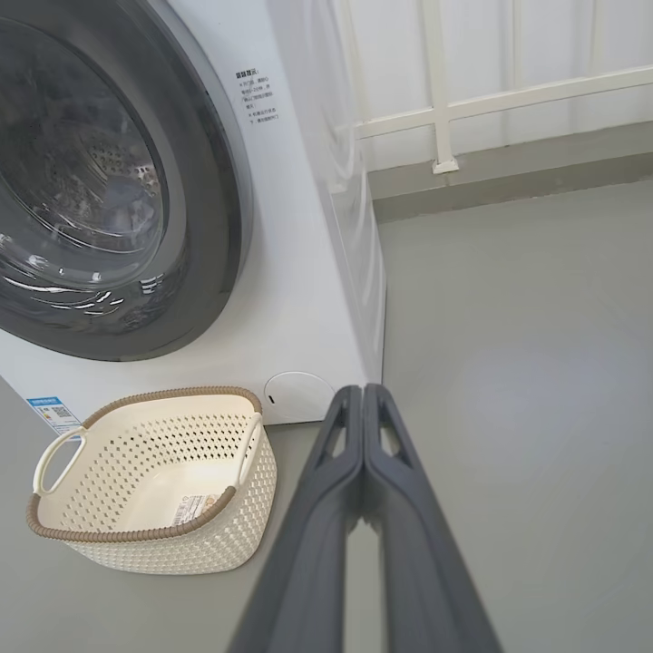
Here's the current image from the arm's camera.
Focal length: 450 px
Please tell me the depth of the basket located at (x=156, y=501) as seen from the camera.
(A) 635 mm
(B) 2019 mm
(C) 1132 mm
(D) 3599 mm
(A)
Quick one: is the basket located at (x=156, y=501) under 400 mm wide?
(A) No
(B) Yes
(B)
